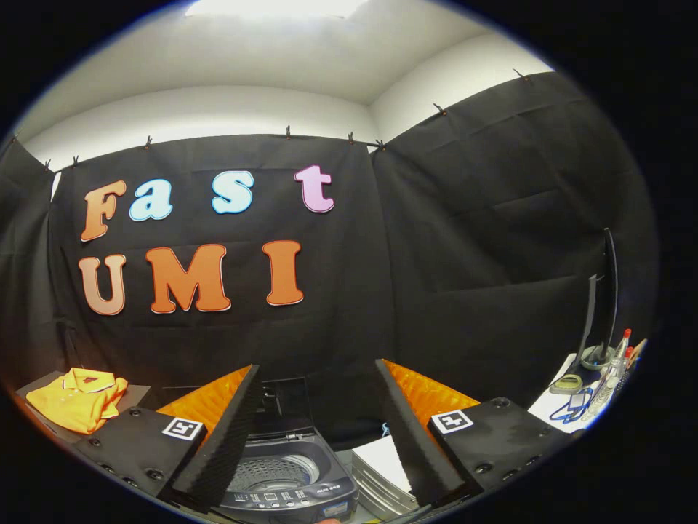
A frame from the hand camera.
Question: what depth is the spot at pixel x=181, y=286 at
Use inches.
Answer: Somewhere near 31.9in.

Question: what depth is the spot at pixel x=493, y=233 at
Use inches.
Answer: Somewhere near 33.2in.

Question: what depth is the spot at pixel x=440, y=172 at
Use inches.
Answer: Somewhere near 40.5in.

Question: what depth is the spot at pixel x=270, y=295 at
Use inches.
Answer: Somewhere near 38.9in.

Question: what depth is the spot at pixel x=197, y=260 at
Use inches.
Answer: Somewhere near 33.9in.

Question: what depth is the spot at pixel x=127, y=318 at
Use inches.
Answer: Somewhere near 25.8in.

